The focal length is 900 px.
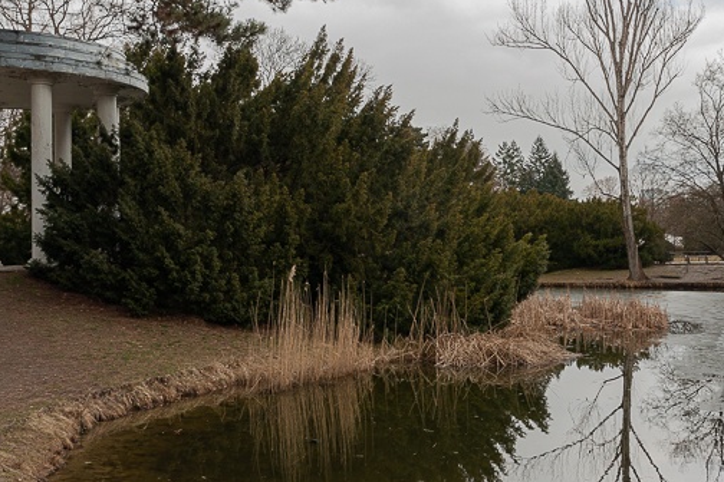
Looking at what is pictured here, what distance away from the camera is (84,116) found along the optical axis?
53.6ft

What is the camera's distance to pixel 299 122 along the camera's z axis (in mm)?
13013

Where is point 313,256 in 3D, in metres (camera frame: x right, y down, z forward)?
(-0.66, 0.21, 12.57)

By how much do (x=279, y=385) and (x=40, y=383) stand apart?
2.58 metres

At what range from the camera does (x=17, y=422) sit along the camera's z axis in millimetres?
6931

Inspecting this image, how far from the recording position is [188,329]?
1185 centimetres

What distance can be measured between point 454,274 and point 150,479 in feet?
23.4

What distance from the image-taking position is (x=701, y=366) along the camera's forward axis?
11.9 metres

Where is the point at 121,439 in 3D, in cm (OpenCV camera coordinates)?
(-199, 166, 756)

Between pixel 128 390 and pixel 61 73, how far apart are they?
627cm

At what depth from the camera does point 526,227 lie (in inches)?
1266

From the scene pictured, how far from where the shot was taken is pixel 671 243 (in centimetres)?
3941

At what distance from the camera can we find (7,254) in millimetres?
16458

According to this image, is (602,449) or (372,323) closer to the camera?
(602,449)

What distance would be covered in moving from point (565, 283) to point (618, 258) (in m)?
5.42

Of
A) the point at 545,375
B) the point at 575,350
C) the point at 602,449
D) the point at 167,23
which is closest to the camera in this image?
the point at 602,449

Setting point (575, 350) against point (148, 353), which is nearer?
point (148, 353)

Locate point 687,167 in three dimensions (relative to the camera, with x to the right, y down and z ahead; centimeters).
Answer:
(1122, -255, 3028)

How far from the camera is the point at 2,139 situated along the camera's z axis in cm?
2593

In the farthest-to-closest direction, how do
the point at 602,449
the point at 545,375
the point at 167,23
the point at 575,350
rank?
1. the point at 575,350
2. the point at 545,375
3. the point at 167,23
4. the point at 602,449

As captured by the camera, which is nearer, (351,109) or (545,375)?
(545,375)

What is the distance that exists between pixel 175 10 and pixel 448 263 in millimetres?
5434

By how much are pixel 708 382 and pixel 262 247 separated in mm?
5954
